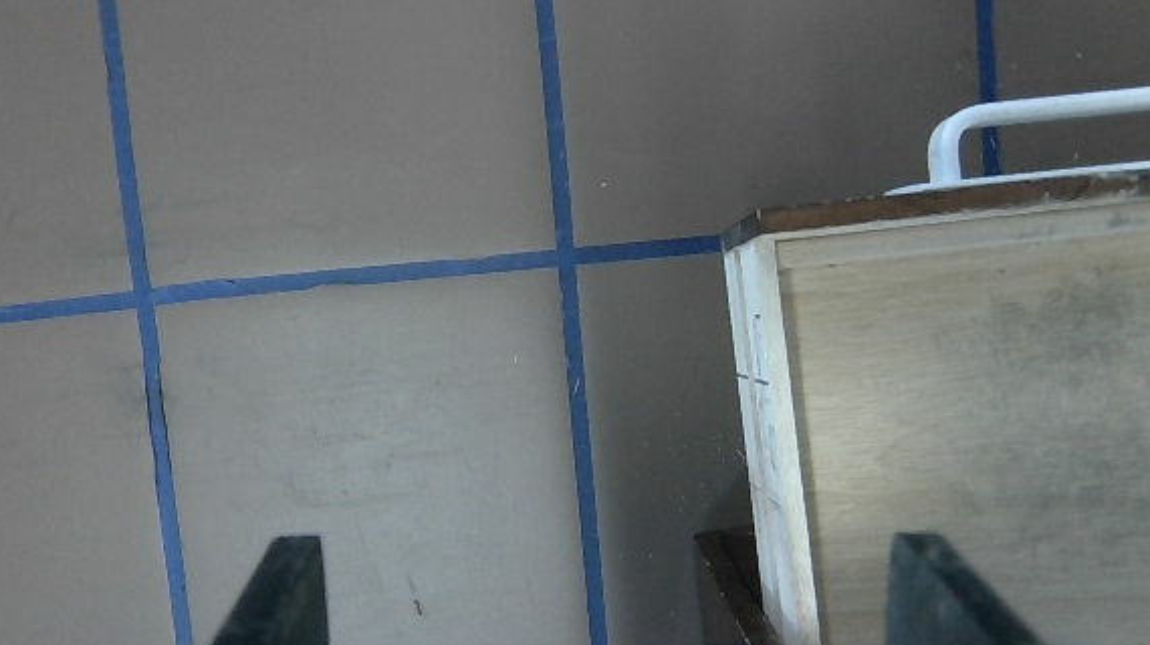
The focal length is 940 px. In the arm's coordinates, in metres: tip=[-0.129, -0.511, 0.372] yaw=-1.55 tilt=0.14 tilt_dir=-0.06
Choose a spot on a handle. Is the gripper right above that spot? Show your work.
Handle: at (1138, 97)
Going straight down, the gripper lands at: (567, 342)
Gap right in the picture ≈ 0.224 m
Gap up in the picture ≈ 0.107 m
Picture right, in the arm's axes = (cos(yaw), sin(yaw)) = (cos(-1.55), sin(-1.55)) = (0.021, -1.000)
Picture up, in the arm's axes = (-sin(yaw), cos(yaw)) = (1.000, 0.021)
Move = gap right × picture right + gap up × picture up = 0.224 × (0.021, -1.000) + 0.107 × (1.000, 0.021) = (0.112, -0.222) m
New position = tip + move = (-0.129, -0.511) + (0.112, -0.222) = (-0.017, -0.733) m
Length of the move = √(0.112² + (-0.222)²) = 0.249 m
Lined up (within 0.02 m)? 0.249 ≥ 0.02, so no
